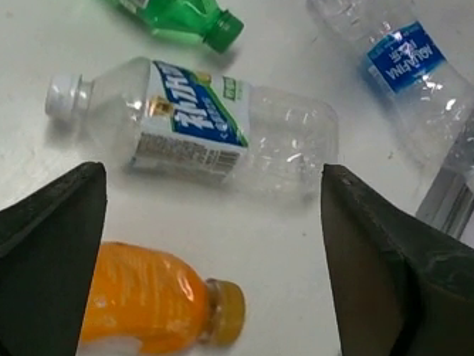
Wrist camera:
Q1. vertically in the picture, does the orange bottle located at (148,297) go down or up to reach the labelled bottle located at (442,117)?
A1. Up

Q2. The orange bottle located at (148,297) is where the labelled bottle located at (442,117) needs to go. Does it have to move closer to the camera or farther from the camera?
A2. Closer

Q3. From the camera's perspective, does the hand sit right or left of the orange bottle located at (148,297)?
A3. Right

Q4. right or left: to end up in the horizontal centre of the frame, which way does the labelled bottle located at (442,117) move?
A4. Left

